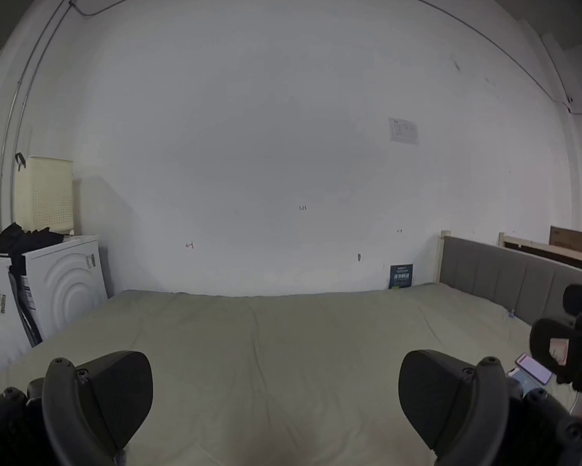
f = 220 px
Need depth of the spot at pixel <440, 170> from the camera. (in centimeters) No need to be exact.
125 centimeters.
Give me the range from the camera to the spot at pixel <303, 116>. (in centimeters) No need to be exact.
115 centimeters.
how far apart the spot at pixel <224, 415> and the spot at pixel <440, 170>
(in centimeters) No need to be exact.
170 centimeters.
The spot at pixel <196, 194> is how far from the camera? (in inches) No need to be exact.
45 inches.
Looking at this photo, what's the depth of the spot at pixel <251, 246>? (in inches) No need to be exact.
47 inches.
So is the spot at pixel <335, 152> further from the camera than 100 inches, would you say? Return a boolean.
False
